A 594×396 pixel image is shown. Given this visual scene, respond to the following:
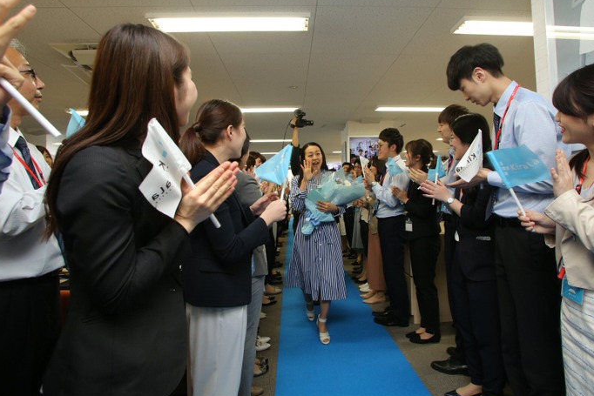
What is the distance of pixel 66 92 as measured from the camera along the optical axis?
224 inches

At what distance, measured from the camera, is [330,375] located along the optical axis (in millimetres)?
2325

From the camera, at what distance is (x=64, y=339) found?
78 centimetres

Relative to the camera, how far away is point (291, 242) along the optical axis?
810cm

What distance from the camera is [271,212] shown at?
152cm

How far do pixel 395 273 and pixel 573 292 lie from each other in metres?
1.97

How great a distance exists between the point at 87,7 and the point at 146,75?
3.07 meters

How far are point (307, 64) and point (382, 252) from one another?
2.78 metres

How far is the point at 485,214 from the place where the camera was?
1732mm

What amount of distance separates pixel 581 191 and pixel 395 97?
5.52 m

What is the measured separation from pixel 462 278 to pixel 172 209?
183 centimetres

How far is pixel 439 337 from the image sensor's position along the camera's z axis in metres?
2.74

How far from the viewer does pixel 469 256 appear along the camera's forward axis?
1.86 m

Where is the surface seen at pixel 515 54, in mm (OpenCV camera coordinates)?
(2769, -1821, 4302)

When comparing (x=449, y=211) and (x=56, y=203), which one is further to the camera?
(x=449, y=211)

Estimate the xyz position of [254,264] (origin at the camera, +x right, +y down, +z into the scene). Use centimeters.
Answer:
(-22, 35, 193)

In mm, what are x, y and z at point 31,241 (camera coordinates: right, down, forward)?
(-867, 141, 1212)

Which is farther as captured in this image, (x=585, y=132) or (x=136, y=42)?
(x=585, y=132)

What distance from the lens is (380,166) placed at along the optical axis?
4.37 meters

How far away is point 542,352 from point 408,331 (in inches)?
65.1

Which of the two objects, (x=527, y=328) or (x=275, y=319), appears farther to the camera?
(x=275, y=319)

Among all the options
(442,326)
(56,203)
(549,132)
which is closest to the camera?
(56,203)

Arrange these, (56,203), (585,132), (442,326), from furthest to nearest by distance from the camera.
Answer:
(442,326), (585,132), (56,203)
